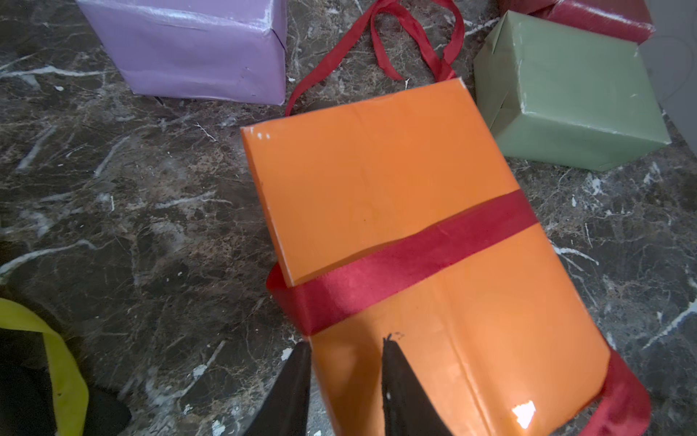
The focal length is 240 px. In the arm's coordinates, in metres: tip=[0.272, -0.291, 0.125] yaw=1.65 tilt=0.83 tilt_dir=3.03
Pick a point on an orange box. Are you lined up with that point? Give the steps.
Orange box: pixel (364, 171)
Going straight down, the gripper lands at: (343, 354)
Error right in the picture ≈ 0.010 m
Error up in the picture ≈ 0.077 m
Picture right, in the arm's axes = (cos(yaw), sin(yaw)) = (cos(1.65), sin(1.65)) = (-0.079, 0.997)
Picture up, in the arm's axes = (-sin(yaw), cos(yaw)) = (-0.997, -0.079)
Move = error right · picture right + error up · picture up = 0.010 · (-0.079, 0.997) + 0.077 · (-0.997, -0.079) = (-0.078, 0.004) m
Target = tip + move = (0.272, -0.291) + (-0.078, 0.004) = (0.194, -0.287) m
Distance to move = √((-0.078)² + 0.004²) = 0.078 m
Lined up (within 0.02 m)? 0.078 ≥ 0.02, so no
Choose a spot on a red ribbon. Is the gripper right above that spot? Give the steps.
Red ribbon: pixel (410, 26)
Going straight down, the gripper lands at: (343, 354)
Error right in the picture ≈ 0.107 m
Error up in the picture ≈ 0.342 m
Picture right, in the arm's axes = (cos(yaw), sin(yaw)) = (cos(1.65), sin(1.65)) = (-0.079, 0.997)
Picture up, in the arm's axes = (-sin(yaw), cos(yaw)) = (-0.997, -0.079)
Move = error right · picture right + error up · picture up = 0.107 · (-0.079, 0.997) + 0.342 · (-0.997, -0.079) = (-0.349, 0.080) m
Target = tip + move = (0.272, -0.291) + (-0.349, 0.080) = (-0.077, -0.211) m
Distance to move = √((-0.349)² + 0.080²) = 0.358 m
Lined up (within 0.02 m)? 0.358 ≥ 0.02, so no
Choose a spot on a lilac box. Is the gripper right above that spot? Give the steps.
Lilac box: pixel (185, 49)
Going straight down, the gripper lands at: (343, 354)
Error right in the picture ≈ -0.115 m
Error up in the picture ≈ 0.196 m
Picture right, in the arm's axes = (cos(yaw), sin(yaw)) = (cos(1.65), sin(1.65)) = (-0.079, 0.997)
Picture up, in the arm's axes = (-sin(yaw), cos(yaw)) = (-0.997, -0.079)
Move = error right · picture right + error up · picture up = -0.115 · (-0.079, 0.997) + 0.196 · (-0.997, -0.079) = (-0.186, -0.130) m
Target = tip + move = (0.272, -0.291) + (-0.186, -0.130) = (0.086, -0.421) m
Distance to move = √((-0.186)² + (-0.130)²) = 0.227 m
Lined up (within 0.02 m)? 0.227 ≥ 0.02, so no
